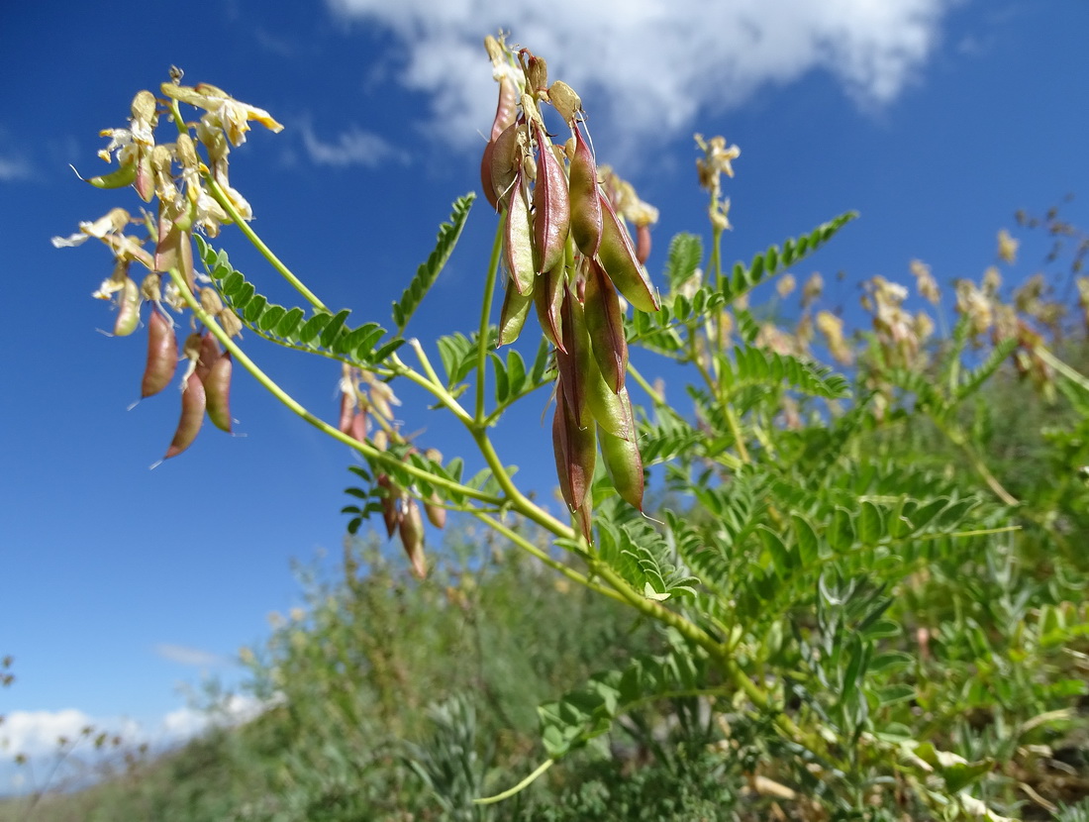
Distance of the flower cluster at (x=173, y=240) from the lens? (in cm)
around 18.1 cm
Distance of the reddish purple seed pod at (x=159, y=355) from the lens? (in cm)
around 19.3 cm
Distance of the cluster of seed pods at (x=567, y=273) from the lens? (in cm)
around 13.4 cm
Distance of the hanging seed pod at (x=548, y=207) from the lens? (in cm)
around 12.8 cm
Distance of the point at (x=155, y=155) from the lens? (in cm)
around 17.9 cm
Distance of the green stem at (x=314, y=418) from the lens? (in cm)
around 19.0 cm
